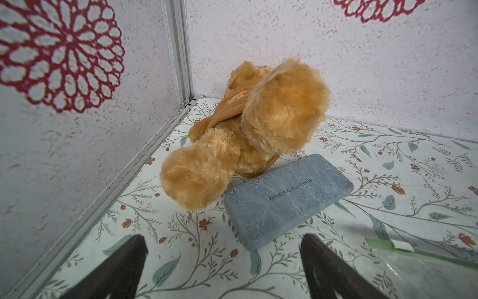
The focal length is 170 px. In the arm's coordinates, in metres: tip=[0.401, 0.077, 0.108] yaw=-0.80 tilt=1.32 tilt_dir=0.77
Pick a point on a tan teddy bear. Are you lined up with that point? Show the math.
Tan teddy bear: at (271, 116)
Going straight down, the gripper lands at: (228, 288)
Gap right in the image ≈ 0.032 m
Gap up in the image ≈ 0.062 m
Image right, in the arm's axes = (cos(yaw), sin(yaw)) = (cos(-0.80), sin(-0.80)) = (0.697, -0.717)
Image up, in the arm's axes = (-sin(yaw), cos(yaw)) = (0.717, 0.697)
Move = gap right * image right + gap up * image up = 0.032 * (0.697, -0.717) + 0.062 * (0.717, 0.697) = (0.067, 0.020) m
Goal = tip + move = (0.401, 0.077) + (0.067, 0.020) = (0.468, 0.097) m
Length of the move = sqrt(0.067^2 + 0.020^2) = 0.070 m
Lined up (within 0.02 m)? 0.070 >= 0.02, so no
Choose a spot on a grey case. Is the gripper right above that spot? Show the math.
Grey case: at (284, 197)
Going straight down, the gripper lands at: (228, 288)
Gap right in the image ≈ 0.069 m
Gap up in the image ≈ 0.075 m
Image right, in the arm's axes = (cos(yaw), sin(yaw)) = (cos(-0.80), sin(-0.80)) = (0.697, -0.717)
Image up, in the arm's axes = (-sin(yaw), cos(yaw)) = (0.717, 0.697)
Move = gap right * image right + gap up * image up = 0.069 * (0.697, -0.717) + 0.075 * (0.717, 0.697) = (0.102, 0.003) m
Goal = tip + move = (0.401, 0.077) + (0.102, 0.003) = (0.503, 0.080) m
Length of the move = sqrt(0.102^2 + 0.003^2) = 0.102 m
Lined up (within 0.02 m)? 0.102 >= 0.02, so no
